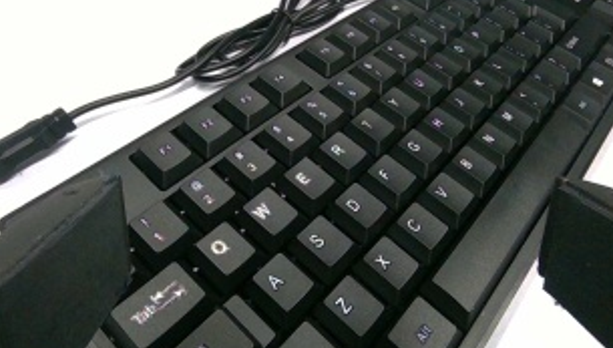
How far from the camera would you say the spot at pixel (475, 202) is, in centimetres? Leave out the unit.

15.9

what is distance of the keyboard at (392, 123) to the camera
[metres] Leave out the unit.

0.178

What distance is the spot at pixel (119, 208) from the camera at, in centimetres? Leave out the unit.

8.6

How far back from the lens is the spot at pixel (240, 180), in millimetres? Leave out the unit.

149

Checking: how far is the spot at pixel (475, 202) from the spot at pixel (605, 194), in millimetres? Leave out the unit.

80

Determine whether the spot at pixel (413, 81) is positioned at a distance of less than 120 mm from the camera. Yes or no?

No

